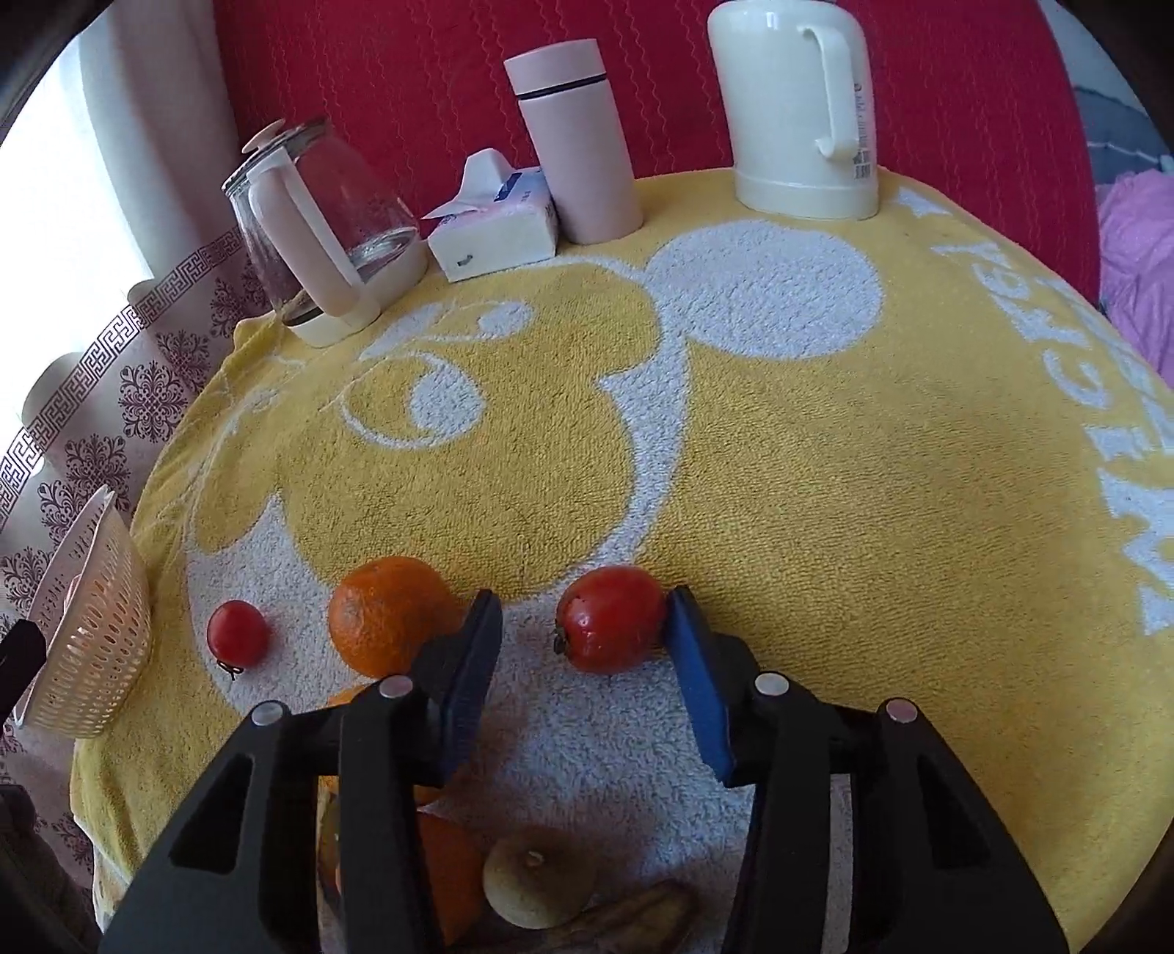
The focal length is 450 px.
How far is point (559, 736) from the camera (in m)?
0.108
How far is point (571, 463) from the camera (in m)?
0.168
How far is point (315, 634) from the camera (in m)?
0.149
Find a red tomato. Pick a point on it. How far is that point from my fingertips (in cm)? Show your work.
Where the fingertips would meet: pixel (588, 607), depth ~ 12.9 cm
Red tomato: pixel (608, 621), depth ~ 10.5 cm
Ahead = object depth - fingertip depth = 10.5 - 12.9 = -2.4 cm
Right of the fingertips ~ 0.5 cm
Down from the fingertips ~ -0.3 cm
Straight-line distance = sqrt(ahead**2 + right**2 + down**2) = sqrt((-2.4)**2 + 0.5**2 + (-0.3)**2) = 2.5 cm
